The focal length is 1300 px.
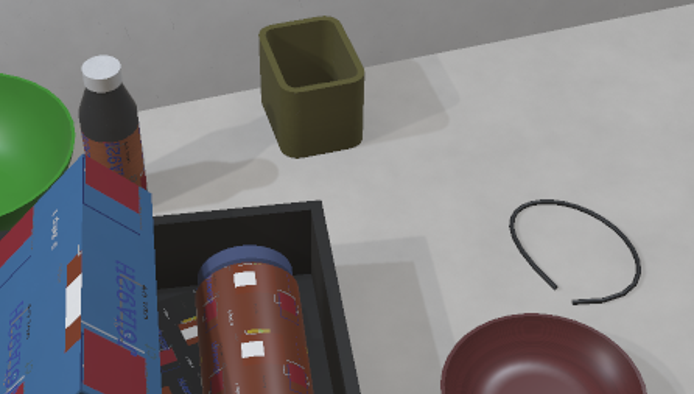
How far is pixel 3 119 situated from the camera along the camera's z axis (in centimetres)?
113.3

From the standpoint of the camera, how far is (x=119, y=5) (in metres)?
1.48

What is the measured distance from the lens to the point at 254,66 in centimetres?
160.1

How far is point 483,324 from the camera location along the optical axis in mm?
976

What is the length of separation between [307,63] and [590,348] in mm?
390

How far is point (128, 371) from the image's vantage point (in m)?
0.77

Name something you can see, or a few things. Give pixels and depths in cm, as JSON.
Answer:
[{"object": "bin", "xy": [318, 106], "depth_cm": 111.0}, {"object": "bottle", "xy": [111, 120], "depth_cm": 101.7}, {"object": "box", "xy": [52, 362], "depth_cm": 77.4}]

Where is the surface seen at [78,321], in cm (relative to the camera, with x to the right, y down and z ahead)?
(-16.1, 7.5, 77.3)

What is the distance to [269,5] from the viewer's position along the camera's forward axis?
60.88 inches

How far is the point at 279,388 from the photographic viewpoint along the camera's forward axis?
834mm

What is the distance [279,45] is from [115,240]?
36.9 cm

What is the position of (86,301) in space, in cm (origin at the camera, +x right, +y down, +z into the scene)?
(-15.9, 6.4, 78.8)

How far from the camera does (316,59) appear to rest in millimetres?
1195
